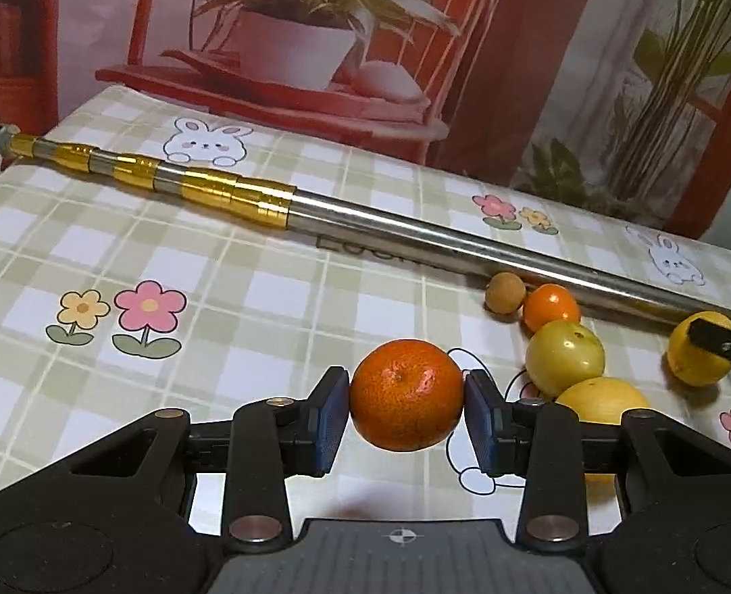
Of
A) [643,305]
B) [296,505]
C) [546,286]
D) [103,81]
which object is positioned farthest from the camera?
[103,81]

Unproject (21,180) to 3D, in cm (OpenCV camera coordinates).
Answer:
(-26.6, -8.2, 31.1)

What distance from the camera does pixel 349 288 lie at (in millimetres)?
317

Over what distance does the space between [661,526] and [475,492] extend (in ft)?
0.621

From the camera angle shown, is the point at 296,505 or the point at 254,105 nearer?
the point at 296,505

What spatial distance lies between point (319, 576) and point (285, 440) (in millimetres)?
47

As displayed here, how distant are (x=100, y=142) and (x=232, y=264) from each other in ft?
0.614

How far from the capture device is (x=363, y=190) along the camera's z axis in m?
0.405

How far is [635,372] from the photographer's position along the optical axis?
0.319 m

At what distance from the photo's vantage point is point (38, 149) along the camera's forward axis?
1.062 ft

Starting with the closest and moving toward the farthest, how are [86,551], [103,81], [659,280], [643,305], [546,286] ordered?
[86,551] < [546,286] < [643,305] < [659,280] < [103,81]

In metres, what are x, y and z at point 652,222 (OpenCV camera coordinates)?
(0.462, -0.114, 0.711)

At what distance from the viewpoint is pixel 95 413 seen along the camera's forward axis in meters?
0.213

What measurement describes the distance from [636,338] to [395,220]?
205mm

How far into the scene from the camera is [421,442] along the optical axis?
141 millimetres

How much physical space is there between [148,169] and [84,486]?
304 millimetres

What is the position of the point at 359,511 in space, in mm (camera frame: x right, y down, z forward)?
(-4, 98, 214)

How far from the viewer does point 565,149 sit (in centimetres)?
64.5

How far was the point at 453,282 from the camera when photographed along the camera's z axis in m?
0.344

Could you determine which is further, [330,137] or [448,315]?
[330,137]

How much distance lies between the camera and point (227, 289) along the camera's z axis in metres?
0.292

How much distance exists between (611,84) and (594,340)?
1.553ft

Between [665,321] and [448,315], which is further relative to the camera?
[665,321]
